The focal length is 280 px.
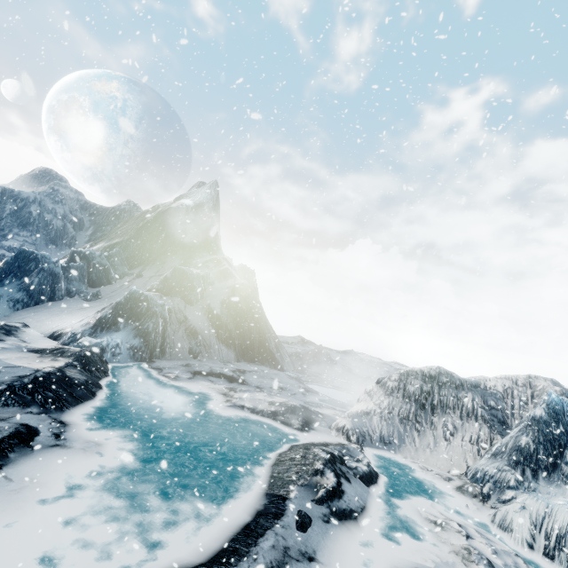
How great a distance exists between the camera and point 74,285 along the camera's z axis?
113 ft

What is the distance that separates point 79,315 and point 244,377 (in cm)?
1788

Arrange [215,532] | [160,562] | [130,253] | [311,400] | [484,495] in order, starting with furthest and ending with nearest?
[130,253] > [311,400] > [484,495] > [215,532] > [160,562]

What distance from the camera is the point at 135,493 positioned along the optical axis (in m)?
8.41

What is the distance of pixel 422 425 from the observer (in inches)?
695

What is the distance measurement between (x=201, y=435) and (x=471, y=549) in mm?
10658

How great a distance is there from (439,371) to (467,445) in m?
4.97

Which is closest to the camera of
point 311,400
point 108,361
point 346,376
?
point 108,361

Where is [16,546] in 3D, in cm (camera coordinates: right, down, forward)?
(-561, 550, 595)

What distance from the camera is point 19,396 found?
11.4 meters

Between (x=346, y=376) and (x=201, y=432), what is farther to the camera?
(x=346, y=376)

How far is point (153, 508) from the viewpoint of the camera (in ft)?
26.2

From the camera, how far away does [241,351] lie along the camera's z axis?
34.7 metres

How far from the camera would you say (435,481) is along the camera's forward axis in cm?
1353

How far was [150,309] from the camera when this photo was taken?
1123 inches

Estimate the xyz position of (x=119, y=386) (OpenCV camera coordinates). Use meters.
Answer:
(-10.18, 6.34, 17.56)

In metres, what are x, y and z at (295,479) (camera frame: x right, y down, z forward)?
(0.39, 6.89, 10.00)

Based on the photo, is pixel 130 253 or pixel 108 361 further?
pixel 130 253

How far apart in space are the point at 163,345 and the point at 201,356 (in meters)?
4.09

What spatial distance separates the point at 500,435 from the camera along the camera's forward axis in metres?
16.4

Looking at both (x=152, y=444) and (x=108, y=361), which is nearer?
(x=152, y=444)

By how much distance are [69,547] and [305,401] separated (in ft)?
60.1

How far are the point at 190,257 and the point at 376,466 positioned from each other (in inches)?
1617
